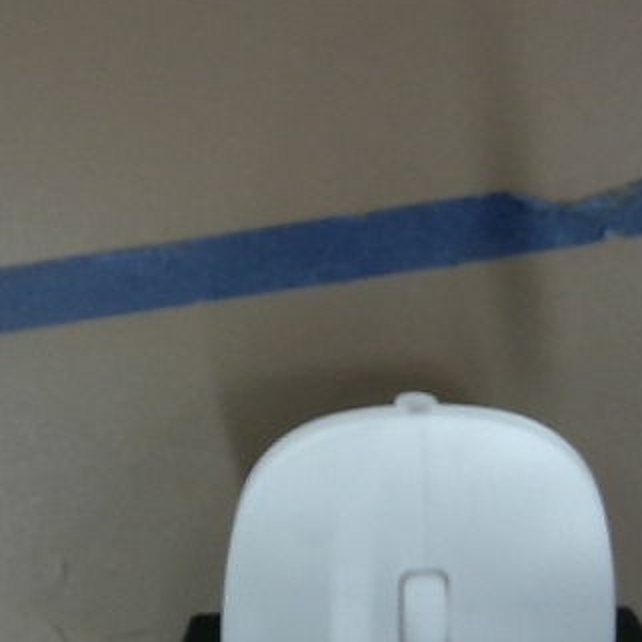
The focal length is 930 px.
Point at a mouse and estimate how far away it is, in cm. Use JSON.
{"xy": [419, 619], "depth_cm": 13.4}
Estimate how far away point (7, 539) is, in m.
0.153
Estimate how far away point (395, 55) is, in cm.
13.2
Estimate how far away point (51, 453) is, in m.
0.149
